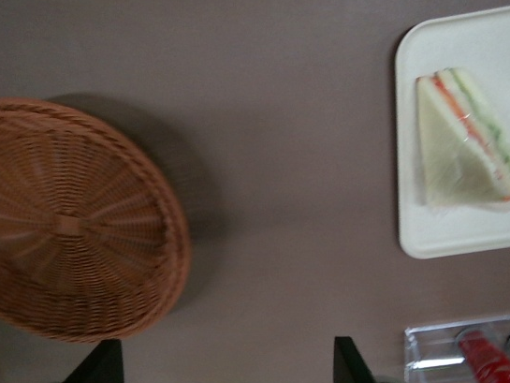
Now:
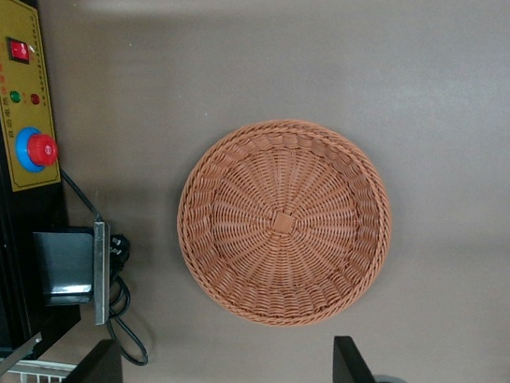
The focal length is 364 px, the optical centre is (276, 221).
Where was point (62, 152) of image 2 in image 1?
out of view
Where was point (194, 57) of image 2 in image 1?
out of view
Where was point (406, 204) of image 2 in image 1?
[218, 174]
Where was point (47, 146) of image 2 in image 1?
out of view
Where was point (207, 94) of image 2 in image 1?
out of view
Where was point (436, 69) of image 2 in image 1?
out of view
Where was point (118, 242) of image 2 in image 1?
out of view
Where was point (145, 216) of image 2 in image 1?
out of view
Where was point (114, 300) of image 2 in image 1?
out of view
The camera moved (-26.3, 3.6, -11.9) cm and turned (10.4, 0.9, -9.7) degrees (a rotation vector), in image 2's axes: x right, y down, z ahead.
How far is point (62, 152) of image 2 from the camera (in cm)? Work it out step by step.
Same point in image 1: out of view, so can't triangulate
Depth by eye: about 54.0 cm
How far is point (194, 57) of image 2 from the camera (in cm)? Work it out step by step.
Same point in image 1: out of view, so can't triangulate
Depth by eye: about 50.1 cm
